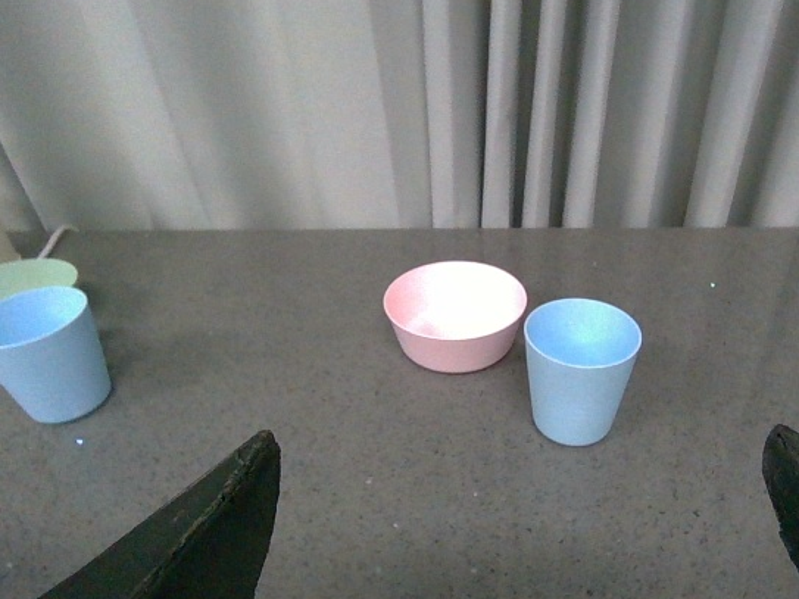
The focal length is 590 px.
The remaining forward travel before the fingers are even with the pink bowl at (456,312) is 0.397 m.
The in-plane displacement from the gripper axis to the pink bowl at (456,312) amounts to 0.023 m to the left and 0.203 m down.
